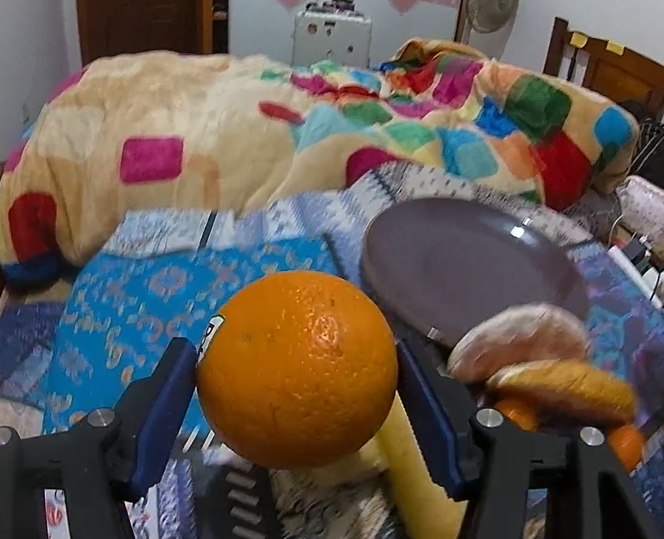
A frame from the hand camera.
[request] Please estimate how far pixel x=256, y=261 lies from the colourful checked blanket at pixel x=296, y=136. Answer in cm. Write none for anything that's not in the picture.
[reply] ~32.0 cm
[request] Can you see the orange? (Y/N)
[reply] Y
[request] Find a grey plate. Give the pixel, then the depth in cm. Write none for anything that's not in the picture.
[reply] x=472, y=260, 30.5 cm
[request] how far away is pixel x=420, y=27 from the camera in this shot
Answer in cm.
[reply] Maybe 181.6 cm.
[request] Which has the larger distance to the camera, pixel x=329, y=144 or pixel x=552, y=17?
[reply] Looks like pixel x=552, y=17.
